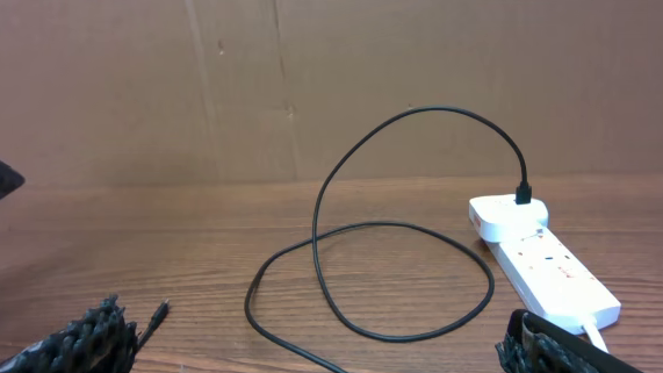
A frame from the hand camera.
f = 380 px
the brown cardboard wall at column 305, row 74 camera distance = 23.2 inches
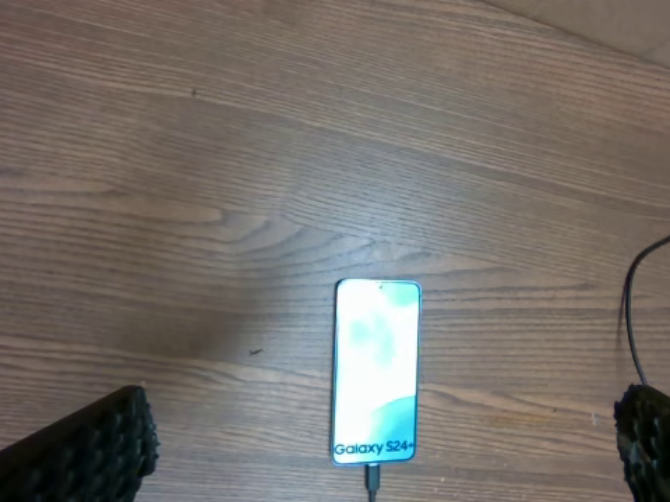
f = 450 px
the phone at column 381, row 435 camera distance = 15.2 inches
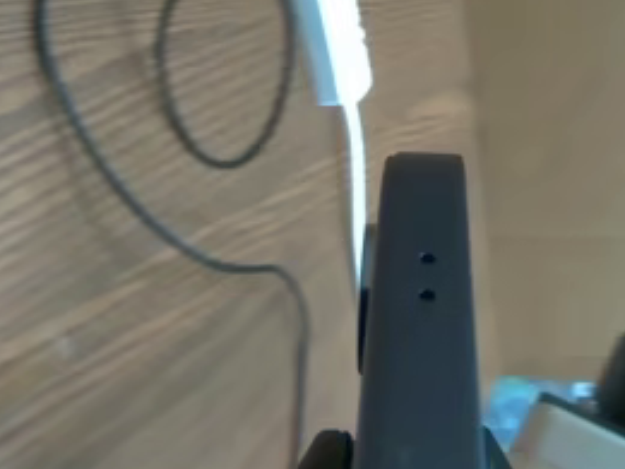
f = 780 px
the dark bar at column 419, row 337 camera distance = 3.4 inches
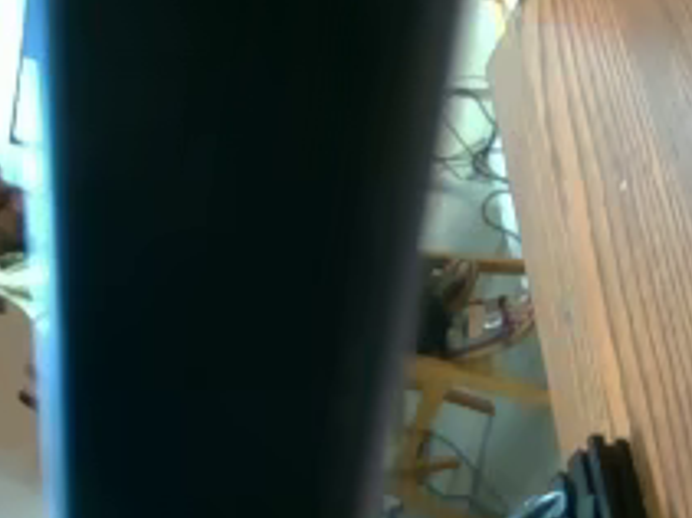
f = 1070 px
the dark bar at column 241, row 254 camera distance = 1.8 inches
